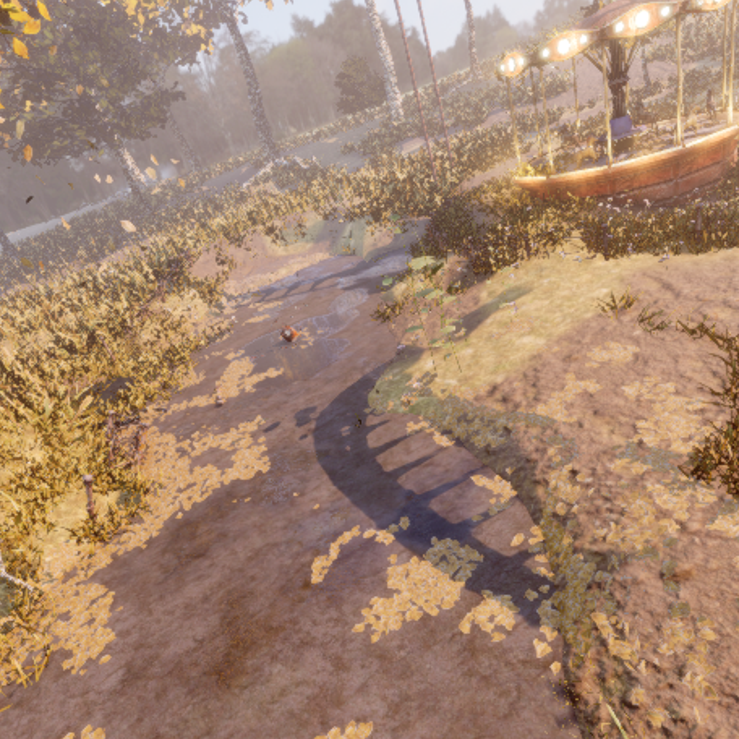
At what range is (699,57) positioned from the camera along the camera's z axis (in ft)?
107

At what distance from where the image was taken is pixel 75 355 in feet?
61.3

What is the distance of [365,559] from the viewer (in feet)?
23.1

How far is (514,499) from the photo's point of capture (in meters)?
7.20

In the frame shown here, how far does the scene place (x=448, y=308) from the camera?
47.1 ft

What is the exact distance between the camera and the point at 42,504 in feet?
33.0

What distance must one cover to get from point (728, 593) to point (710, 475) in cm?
155

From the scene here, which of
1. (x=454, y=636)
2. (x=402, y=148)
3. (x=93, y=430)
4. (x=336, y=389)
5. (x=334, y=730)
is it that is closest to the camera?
(x=334, y=730)

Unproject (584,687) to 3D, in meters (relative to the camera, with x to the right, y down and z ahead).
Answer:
(2.01, 2.98, 4.52)

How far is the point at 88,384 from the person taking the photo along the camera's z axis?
1594 centimetres

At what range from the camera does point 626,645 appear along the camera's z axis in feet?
14.8

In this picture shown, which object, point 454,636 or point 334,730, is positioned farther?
point 454,636

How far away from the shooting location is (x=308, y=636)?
6.15 m

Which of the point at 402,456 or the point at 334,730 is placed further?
the point at 402,456

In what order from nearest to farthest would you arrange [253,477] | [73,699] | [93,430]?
[73,699], [253,477], [93,430]

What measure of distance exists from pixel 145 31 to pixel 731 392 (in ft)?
226

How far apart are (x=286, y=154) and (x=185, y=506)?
189ft

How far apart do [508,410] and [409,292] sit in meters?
8.86

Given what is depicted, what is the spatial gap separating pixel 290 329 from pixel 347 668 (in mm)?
11965

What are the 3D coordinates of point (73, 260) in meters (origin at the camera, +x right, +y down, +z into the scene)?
(-26.55, -9.60, 48.89)

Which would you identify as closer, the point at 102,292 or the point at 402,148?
the point at 102,292

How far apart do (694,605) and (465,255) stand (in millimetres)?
13436

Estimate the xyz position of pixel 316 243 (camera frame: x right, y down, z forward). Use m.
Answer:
(-2.74, -6.54, 28.46)
